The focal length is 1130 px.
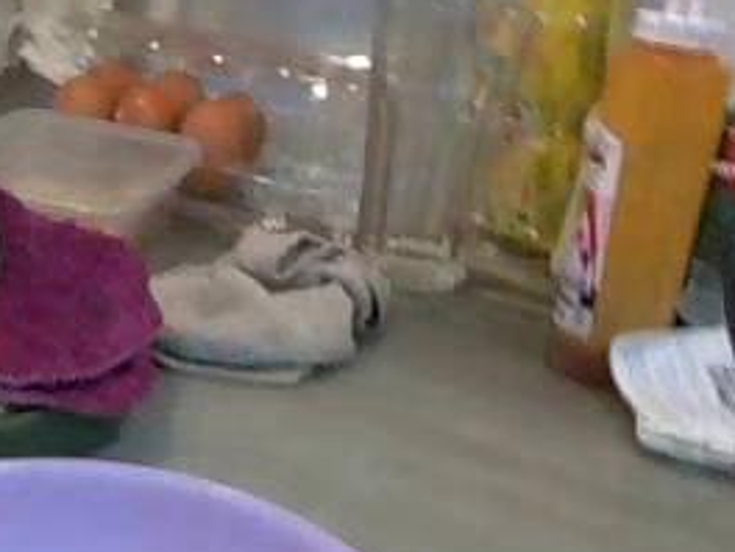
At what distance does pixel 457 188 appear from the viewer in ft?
1.990

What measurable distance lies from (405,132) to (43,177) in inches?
7.47

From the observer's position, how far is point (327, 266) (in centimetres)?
49.4

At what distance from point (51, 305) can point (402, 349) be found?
0.583 ft

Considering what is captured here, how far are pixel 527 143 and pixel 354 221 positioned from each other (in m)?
0.105

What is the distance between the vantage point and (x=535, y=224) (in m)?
0.639

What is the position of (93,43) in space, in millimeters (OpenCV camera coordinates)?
(-204, -173, 817)

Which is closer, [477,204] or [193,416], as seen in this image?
[193,416]

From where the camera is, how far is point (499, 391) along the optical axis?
0.492 metres

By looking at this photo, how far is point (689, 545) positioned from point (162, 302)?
0.715ft

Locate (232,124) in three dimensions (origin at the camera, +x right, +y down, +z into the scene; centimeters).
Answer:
(-8.0, -9.0, 66.0)

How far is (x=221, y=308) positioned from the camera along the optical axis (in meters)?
0.467

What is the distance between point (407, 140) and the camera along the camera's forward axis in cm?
59.0

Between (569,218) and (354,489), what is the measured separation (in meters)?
0.181

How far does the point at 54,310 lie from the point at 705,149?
27.4 cm

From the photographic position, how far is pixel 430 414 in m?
0.462

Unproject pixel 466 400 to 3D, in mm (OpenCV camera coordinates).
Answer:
(40, 50, 478)

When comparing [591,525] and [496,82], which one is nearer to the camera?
[591,525]

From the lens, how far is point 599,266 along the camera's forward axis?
497 millimetres

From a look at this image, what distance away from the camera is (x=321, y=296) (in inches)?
18.98
